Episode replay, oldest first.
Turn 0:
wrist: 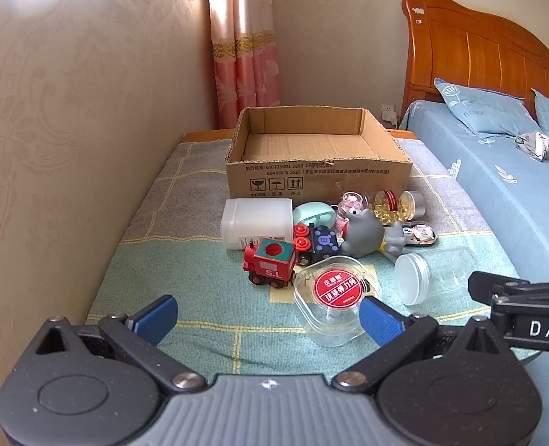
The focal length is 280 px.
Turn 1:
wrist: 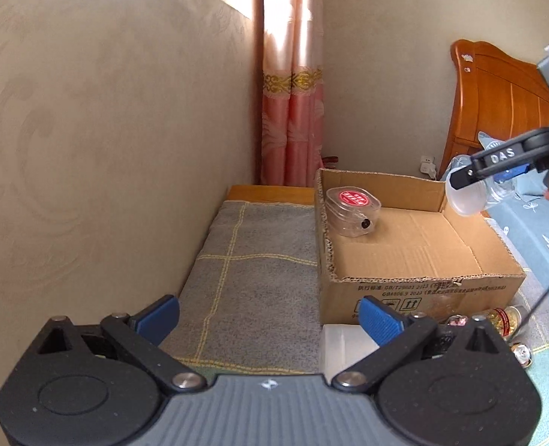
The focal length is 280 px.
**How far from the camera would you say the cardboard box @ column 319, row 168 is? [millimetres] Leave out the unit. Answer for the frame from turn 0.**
351

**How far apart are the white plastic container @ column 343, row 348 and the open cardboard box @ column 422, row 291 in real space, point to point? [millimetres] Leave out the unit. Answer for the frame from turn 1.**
95

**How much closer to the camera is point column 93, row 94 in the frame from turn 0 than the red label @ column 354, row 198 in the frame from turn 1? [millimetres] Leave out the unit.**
119

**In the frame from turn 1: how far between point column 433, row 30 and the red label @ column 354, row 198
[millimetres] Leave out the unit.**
1313

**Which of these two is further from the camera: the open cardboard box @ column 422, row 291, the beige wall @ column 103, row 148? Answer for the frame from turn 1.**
open cardboard box

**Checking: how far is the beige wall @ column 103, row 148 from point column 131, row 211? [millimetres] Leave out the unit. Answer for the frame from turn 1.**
64

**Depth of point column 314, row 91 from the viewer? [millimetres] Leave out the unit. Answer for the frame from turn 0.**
1443

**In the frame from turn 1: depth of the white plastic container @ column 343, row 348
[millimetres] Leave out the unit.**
216

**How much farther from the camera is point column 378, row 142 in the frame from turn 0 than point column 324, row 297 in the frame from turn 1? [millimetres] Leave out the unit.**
222

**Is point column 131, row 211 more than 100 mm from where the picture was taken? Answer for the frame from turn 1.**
yes

